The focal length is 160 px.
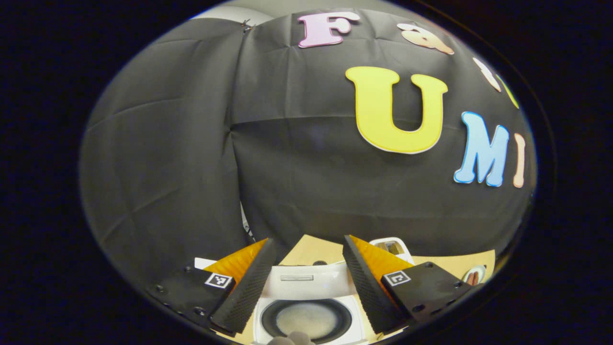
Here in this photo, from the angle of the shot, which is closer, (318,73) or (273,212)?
(318,73)

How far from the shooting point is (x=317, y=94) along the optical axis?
47.2 centimetres

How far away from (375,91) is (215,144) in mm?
675

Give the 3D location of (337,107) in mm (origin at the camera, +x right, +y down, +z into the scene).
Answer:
(103, -256, 462)

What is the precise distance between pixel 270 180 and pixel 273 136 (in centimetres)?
21.4

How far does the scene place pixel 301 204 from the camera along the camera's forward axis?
635mm

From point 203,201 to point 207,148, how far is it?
0.865ft

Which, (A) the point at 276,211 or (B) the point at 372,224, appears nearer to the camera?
(B) the point at 372,224

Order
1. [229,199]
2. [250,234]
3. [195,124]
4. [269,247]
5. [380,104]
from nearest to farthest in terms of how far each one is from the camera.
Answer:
[269,247], [380,104], [195,124], [229,199], [250,234]

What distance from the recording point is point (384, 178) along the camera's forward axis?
47.4 cm

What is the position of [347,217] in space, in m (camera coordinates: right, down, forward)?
(0.164, 0.195, 0.579)

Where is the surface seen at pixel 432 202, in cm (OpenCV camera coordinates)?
(47.4, 12.1, 42.1)

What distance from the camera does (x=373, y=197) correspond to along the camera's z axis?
51.0cm

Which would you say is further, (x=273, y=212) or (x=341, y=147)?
(x=273, y=212)

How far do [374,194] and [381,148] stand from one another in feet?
0.611

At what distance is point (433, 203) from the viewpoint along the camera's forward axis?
1.379ft

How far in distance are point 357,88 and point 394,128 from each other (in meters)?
0.189

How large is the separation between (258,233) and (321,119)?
798mm

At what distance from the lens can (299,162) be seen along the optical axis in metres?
0.576

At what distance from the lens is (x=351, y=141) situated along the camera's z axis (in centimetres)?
48.1

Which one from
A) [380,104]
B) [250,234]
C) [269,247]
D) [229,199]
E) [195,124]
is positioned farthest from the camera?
[250,234]

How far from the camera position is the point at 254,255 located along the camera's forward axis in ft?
0.356

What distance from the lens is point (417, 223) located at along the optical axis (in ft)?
1.544
